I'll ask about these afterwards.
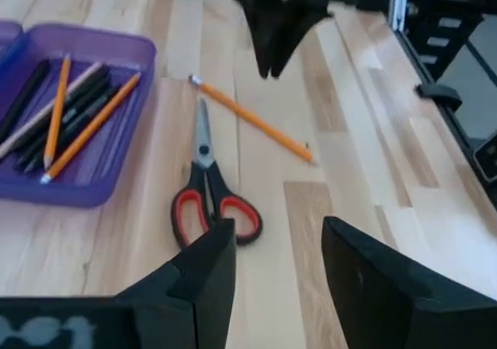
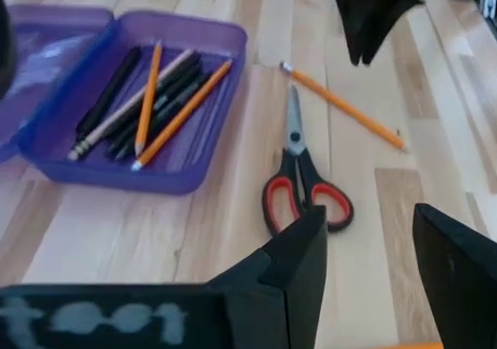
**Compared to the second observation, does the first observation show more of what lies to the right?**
yes

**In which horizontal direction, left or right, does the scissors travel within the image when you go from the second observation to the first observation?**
left

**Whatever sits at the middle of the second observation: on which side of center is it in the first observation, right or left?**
left

